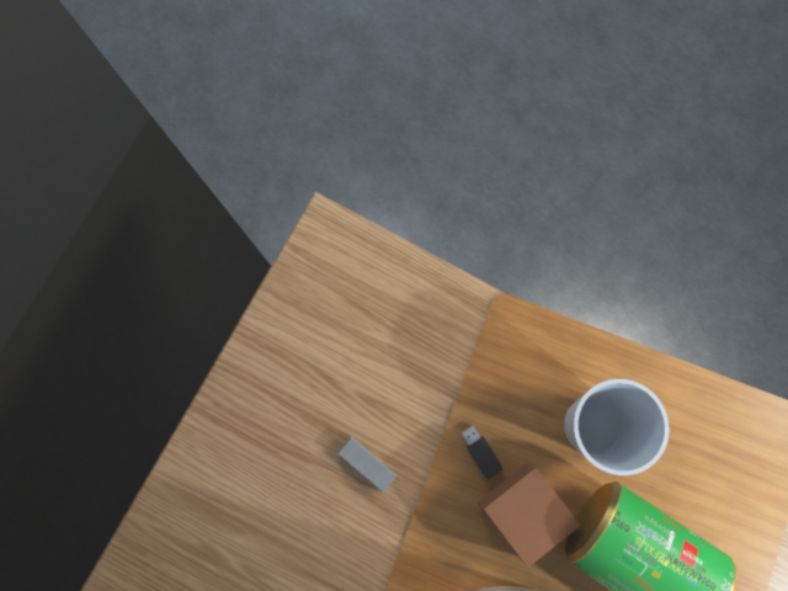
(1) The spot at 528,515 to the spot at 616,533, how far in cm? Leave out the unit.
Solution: 6.6
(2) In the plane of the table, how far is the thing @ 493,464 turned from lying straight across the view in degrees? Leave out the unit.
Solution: 59
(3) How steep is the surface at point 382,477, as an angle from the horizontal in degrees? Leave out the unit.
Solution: 1
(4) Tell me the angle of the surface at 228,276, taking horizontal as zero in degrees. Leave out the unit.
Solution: 90
